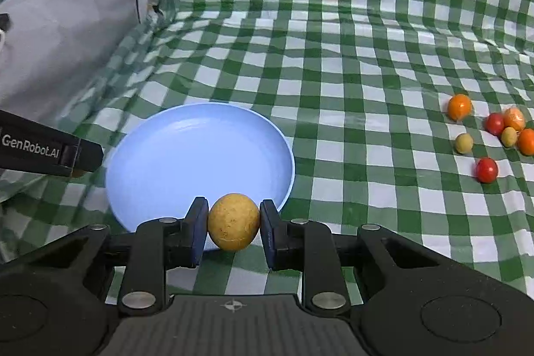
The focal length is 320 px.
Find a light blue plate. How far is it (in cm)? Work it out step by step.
Location: (212, 150)
Endpoints: (106, 175), (290, 148)
Apparent size = √((290 - 106)² + (175 - 148)²) = 186 px
Physical size ≈ 19.8 cm
Depth = focal length · physical size / apparent size = 320 · 19.8 / 186 = 34.1 cm
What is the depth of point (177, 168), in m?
0.351
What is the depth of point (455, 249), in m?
0.250
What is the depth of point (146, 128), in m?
0.378
